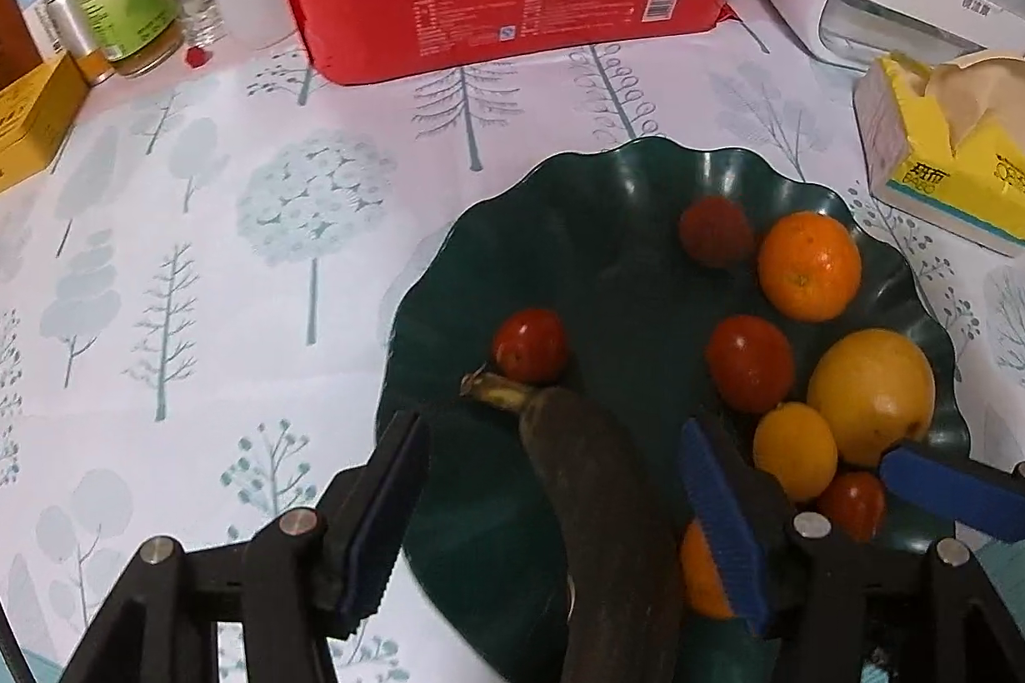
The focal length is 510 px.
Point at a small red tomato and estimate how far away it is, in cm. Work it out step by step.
Pixel: (531, 347)
Edge pixels: (523, 309), (536, 384)
Size in pixels = √((536 - 523)² + (384 - 309)²) = 76 px
Physical size ≈ 2.7 cm
Depth = focal length · physical size / size in pixels = 510 · 2.7 / 76 = 18.1 cm
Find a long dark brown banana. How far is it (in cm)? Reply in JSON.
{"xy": [618, 539], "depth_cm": 13.5}
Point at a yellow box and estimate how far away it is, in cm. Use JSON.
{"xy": [979, 189], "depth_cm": 21.5}
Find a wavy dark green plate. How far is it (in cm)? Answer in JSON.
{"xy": [582, 238], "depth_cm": 21.6}
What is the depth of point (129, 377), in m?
0.18
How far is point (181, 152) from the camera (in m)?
0.25
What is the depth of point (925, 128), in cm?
21.9
